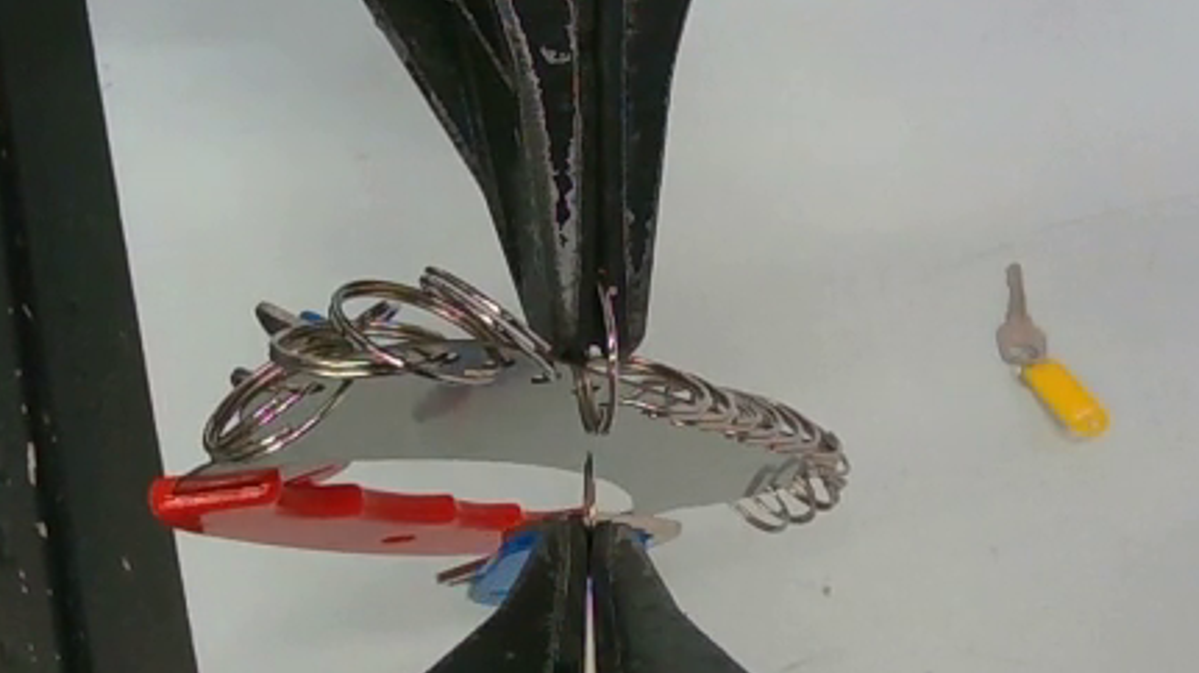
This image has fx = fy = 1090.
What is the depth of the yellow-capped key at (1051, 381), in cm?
50.9
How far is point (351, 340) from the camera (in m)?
0.145
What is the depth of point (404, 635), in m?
0.401
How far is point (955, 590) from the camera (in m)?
0.468
